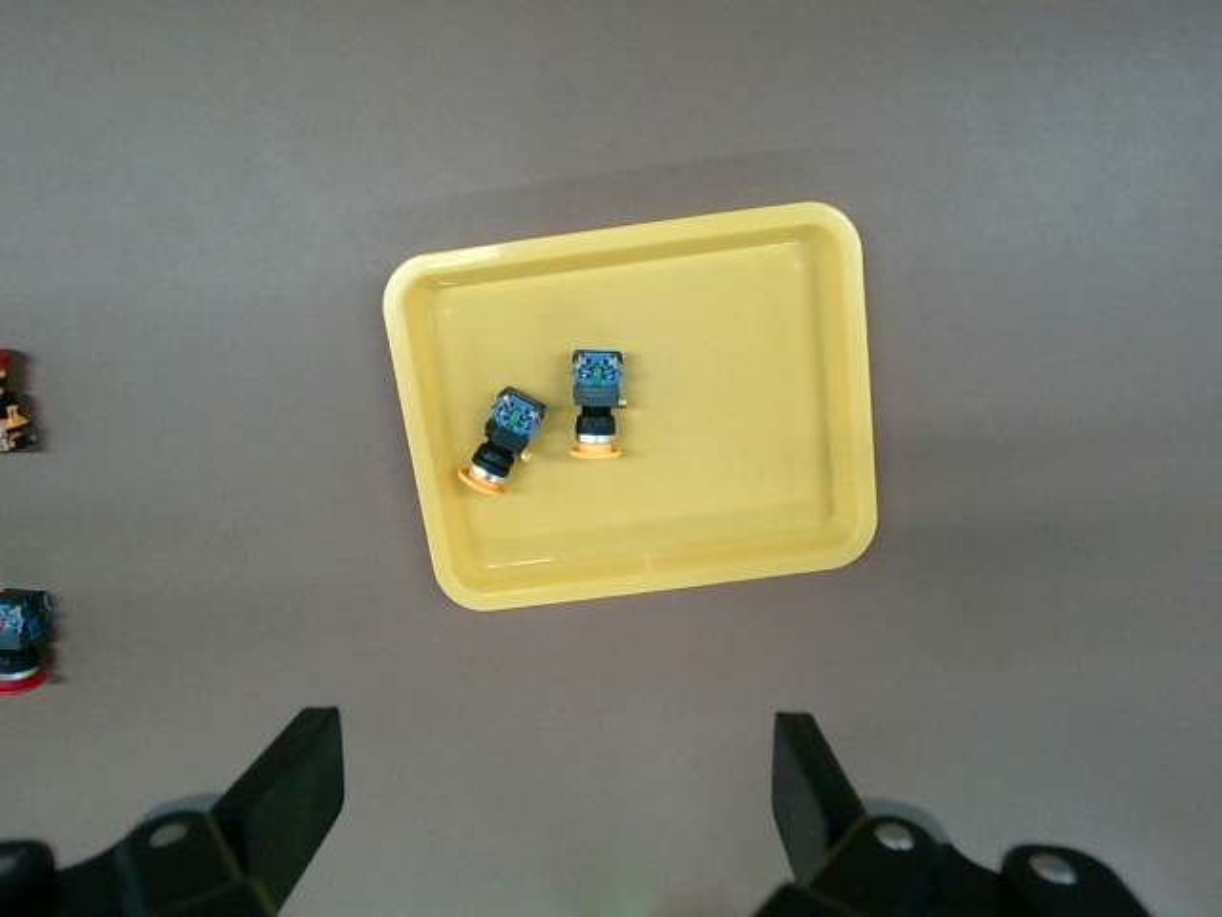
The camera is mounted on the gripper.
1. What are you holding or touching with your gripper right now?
The gripper is empty and isn't touching anything.
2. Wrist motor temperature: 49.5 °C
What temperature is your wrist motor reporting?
49.5 °C
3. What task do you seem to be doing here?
Sorting small parts into a tray
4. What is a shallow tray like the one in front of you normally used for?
It is normally used for holding or carrying small items together.
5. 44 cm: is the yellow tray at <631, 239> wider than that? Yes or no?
No.
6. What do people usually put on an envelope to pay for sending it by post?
A postage stamp
